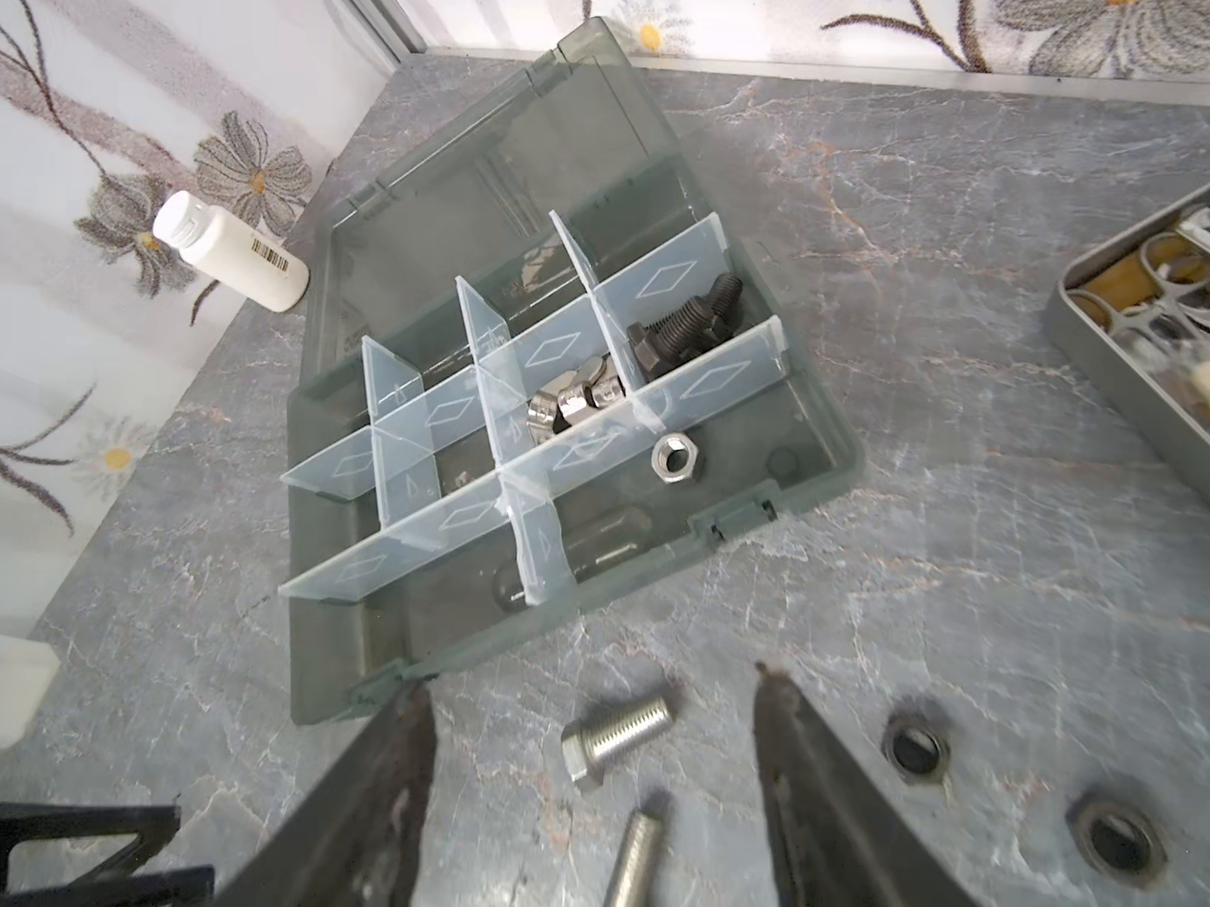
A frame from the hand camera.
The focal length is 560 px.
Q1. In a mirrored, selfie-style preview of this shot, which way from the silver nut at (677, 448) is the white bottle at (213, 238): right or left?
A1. right

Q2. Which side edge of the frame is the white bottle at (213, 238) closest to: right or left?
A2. left

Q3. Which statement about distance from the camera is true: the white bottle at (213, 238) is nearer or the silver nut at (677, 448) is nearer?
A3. the silver nut is nearer

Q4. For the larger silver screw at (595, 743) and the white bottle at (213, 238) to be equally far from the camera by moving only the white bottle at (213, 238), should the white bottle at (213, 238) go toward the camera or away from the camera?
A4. toward the camera

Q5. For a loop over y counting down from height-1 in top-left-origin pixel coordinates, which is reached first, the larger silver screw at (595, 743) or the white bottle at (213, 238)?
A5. the larger silver screw

